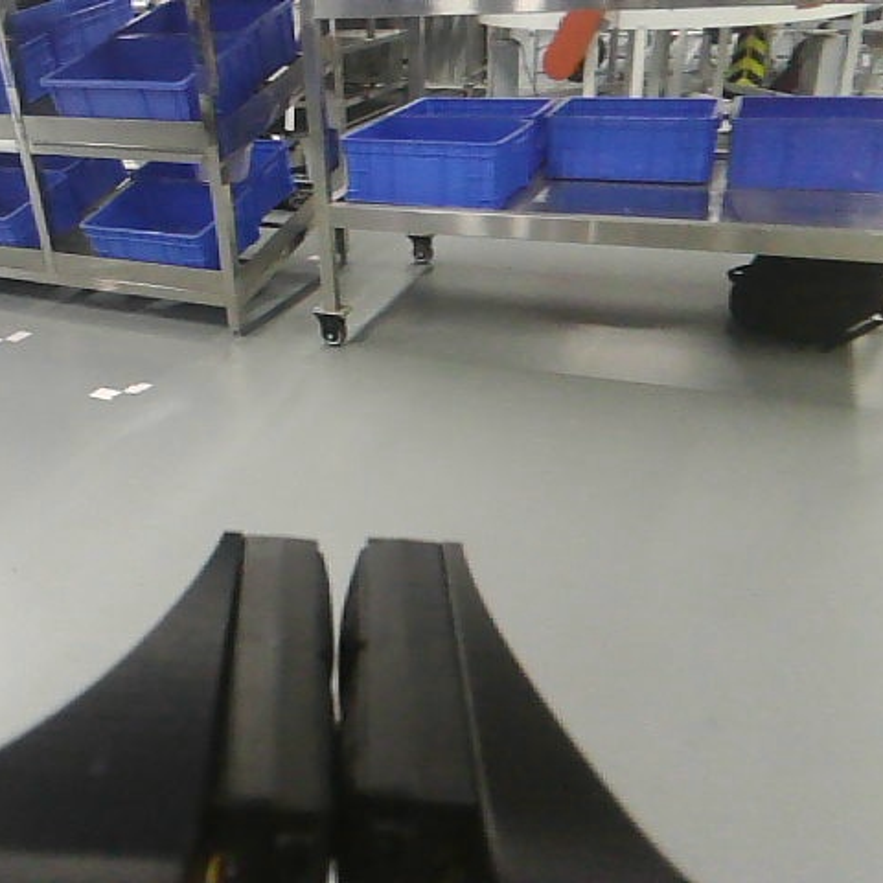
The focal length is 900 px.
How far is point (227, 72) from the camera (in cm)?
236.0
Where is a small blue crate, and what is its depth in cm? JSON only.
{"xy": [405, 160], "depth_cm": 216.5}
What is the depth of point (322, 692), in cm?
9.6
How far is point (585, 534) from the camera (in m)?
1.596
